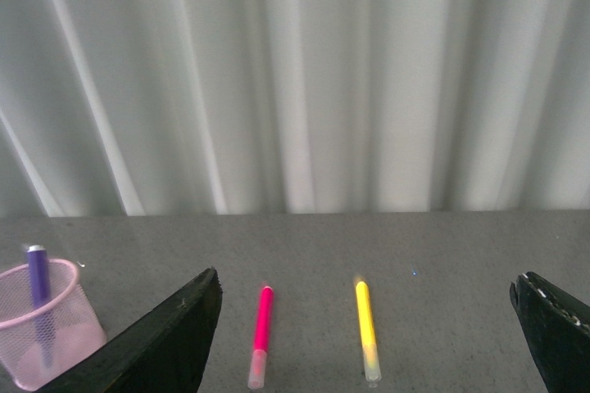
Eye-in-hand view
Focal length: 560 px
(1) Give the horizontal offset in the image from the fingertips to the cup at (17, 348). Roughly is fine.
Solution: left 24 centimeters
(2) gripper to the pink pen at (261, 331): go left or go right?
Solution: left
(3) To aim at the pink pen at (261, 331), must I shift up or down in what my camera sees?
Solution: down
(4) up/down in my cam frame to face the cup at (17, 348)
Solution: down
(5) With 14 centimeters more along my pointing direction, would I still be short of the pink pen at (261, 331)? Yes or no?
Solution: yes
